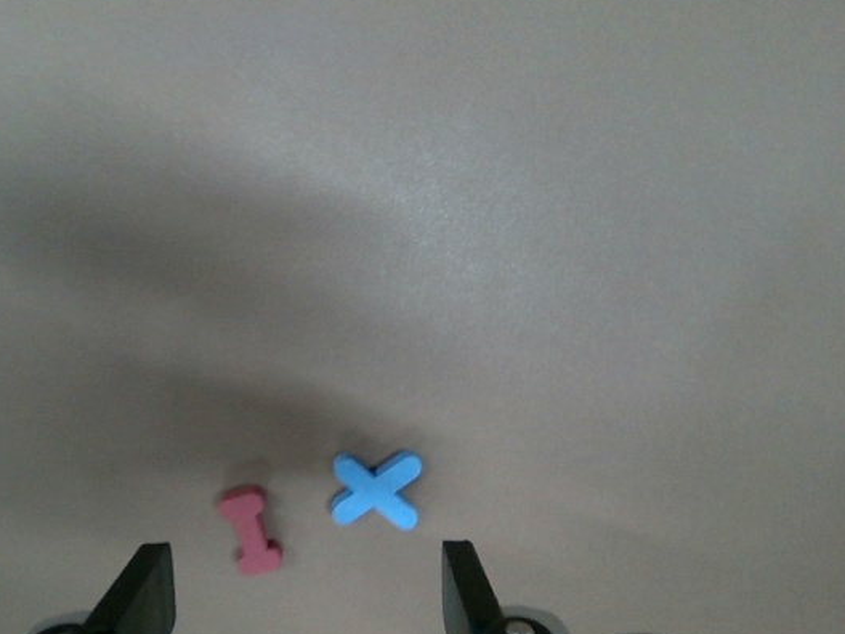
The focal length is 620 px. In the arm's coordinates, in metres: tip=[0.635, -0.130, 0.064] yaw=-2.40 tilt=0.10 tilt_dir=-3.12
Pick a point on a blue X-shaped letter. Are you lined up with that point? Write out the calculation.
Blue X-shaped letter: pixel (374, 488)
Going straight down, the gripper lands at: (304, 467)
Gap right in the image: about 0.025 m
Gap up in the image: about -0.007 m
Image right, in the arm's axes = (cos(yaw), sin(yaw)) = (cos(-2.40), sin(-2.40)) = (-0.737, -0.675)
Image up, in the arm's axes = (-sin(yaw), cos(yaw)) = (0.675, -0.737)
Move = gap right * image right + gap up * image up = 0.025 * (-0.737, -0.675) + (-0.007) * (0.675, -0.737) = (-0.023, -0.012) m
New position = tip + move = (0.635, -0.130) + (-0.023, -0.012) = (0.612, -0.142) m
Distance to move = sqrt((-0.023)^2 + (-0.012)^2) = 0.026 m
Lined up (within 0.02 m)? 0.026 >= 0.02, so no
